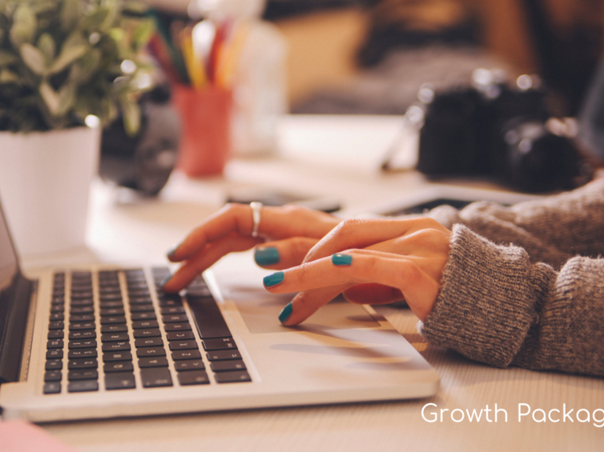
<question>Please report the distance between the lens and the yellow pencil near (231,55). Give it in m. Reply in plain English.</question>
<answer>About 0.855 m.</answer>
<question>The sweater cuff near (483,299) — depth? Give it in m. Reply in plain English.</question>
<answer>Looks like 0.381 m.</answer>
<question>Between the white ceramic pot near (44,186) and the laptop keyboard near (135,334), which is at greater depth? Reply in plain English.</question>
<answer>That would be the white ceramic pot.</answer>
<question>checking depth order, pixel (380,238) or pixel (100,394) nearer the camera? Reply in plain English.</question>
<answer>Pixel (100,394) is the nearer one.</answer>
